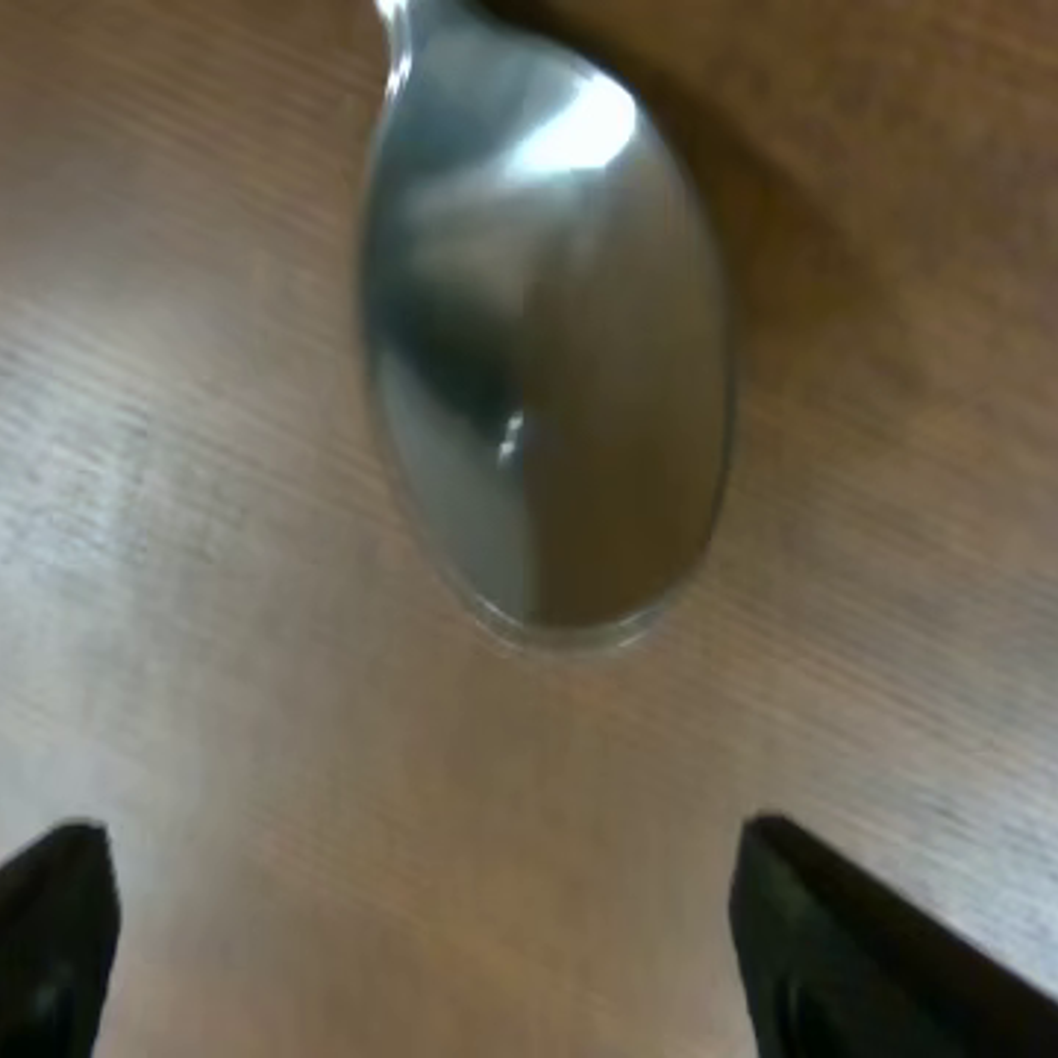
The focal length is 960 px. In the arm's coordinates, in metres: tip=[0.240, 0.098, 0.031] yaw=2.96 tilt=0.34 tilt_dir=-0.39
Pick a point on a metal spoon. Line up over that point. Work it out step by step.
Metal spoon: pixel (542, 274)
Spot straight below the gripper: (523, 673)
Error right in the image: about 0.001 m
Error up in the image: about 0.054 m
Image right, in the arm's axes = (cos(yaw), sin(yaw)) = (cos(2.96), sin(2.96)) = (-0.984, 0.181)
Image up, in the arm's axes = (-sin(yaw), cos(yaw)) = (-0.181, -0.984)
Move = error right * image right + error up * image up = 0.001 * (-0.984, 0.181) + 0.054 * (-0.181, -0.984) = (-0.011, -0.053) m
New position = tip + move = (0.240, 0.098) + (-0.011, -0.053) = (0.229, 0.045) m
Distance to move = sqrt((-0.011)^2 + (-0.053)^2) = 0.054 m
Lined up already (within 0.02 m)? 0.054 >= 0.02, so no
